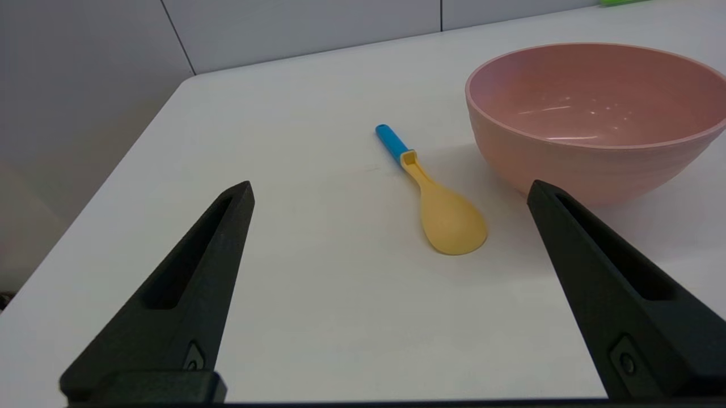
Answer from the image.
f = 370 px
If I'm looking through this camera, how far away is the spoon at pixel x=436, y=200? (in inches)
roughly 10.7 inches
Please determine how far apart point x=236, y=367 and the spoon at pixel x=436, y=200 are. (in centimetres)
roughly 17.0 centimetres
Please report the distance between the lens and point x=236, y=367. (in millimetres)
roughly 203 millimetres
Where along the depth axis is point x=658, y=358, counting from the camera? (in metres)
roughly 0.067 metres
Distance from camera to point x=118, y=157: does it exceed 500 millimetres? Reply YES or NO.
YES
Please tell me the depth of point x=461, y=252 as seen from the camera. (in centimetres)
roughly 23.9 centimetres
